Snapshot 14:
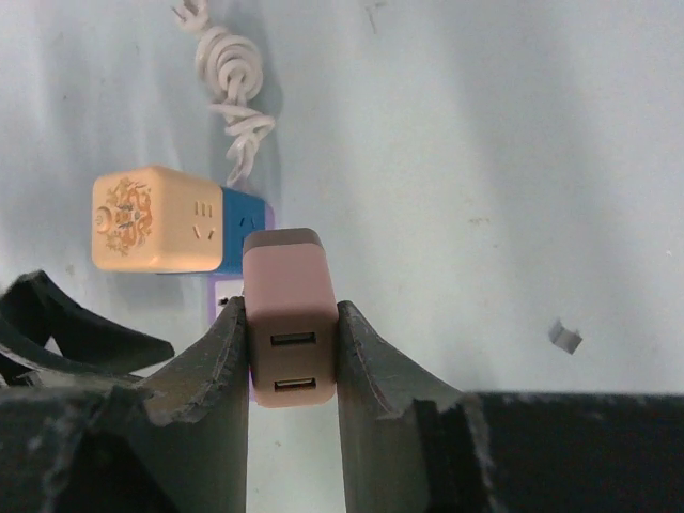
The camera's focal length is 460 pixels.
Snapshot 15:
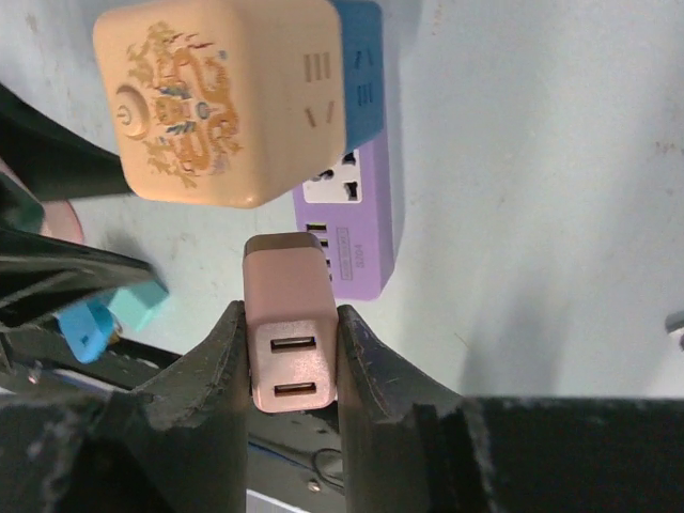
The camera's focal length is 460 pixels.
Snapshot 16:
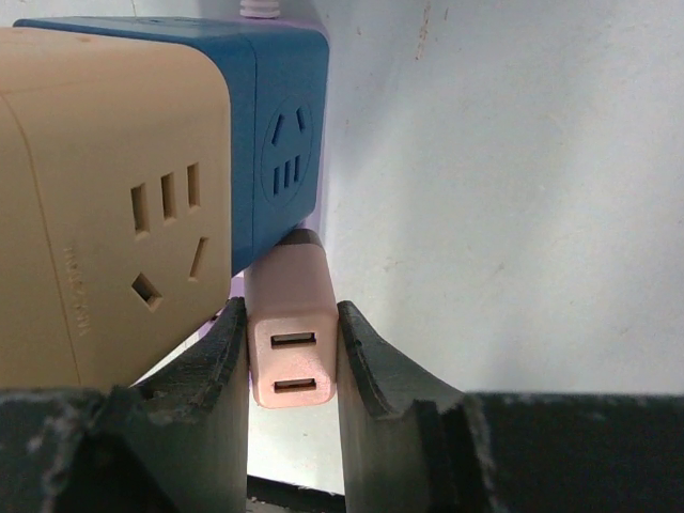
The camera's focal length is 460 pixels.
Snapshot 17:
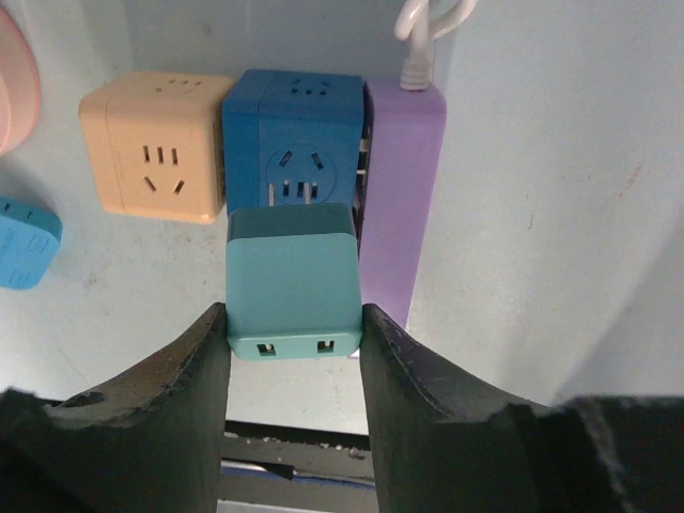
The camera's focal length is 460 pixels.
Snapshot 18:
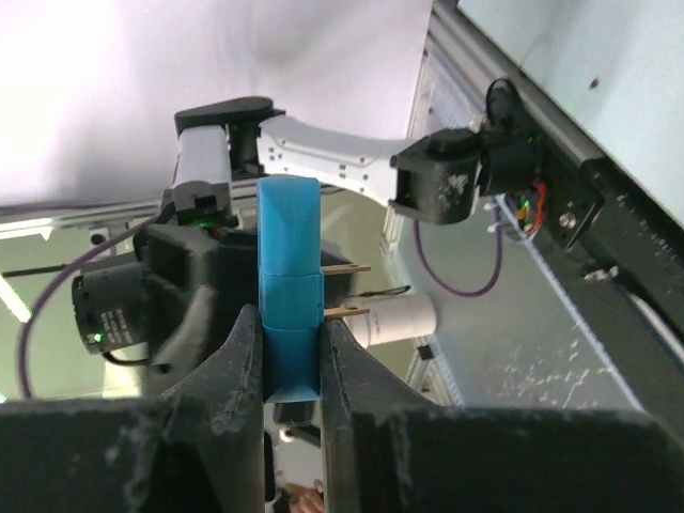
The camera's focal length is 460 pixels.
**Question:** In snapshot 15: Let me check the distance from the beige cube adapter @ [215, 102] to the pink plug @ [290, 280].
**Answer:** 53 millimeters

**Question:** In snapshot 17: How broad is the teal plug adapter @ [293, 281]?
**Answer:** 39 millimeters

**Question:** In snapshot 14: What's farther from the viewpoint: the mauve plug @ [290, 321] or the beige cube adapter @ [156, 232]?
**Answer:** The beige cube adapter

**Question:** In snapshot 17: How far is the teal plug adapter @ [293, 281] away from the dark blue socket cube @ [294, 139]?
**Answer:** 79 millimeters

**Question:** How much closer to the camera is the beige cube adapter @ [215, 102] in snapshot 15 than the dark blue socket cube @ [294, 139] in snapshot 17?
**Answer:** 72 millimeters

